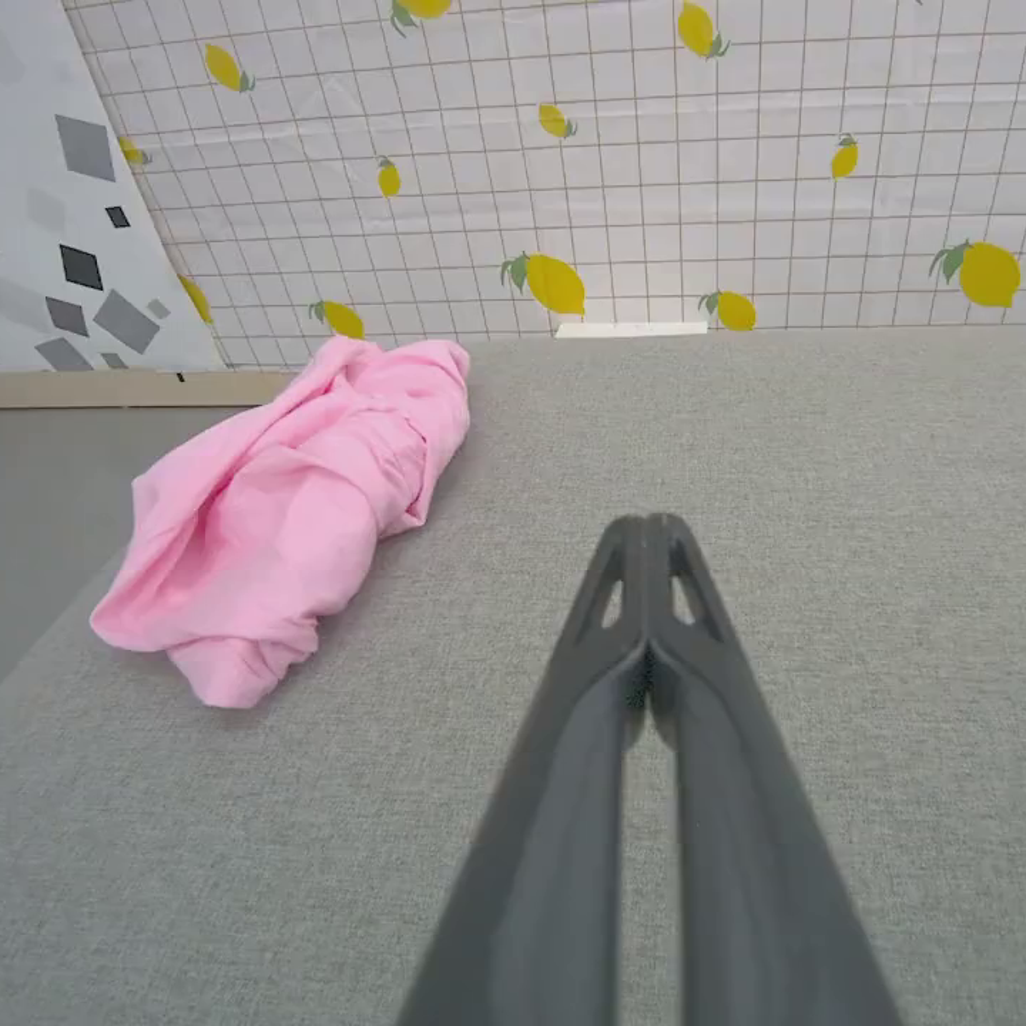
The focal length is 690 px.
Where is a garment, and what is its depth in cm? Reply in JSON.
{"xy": [294, 515], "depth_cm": 27.7}
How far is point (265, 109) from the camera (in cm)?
87.2
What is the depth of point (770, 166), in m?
0.86
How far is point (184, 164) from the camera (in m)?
0.92
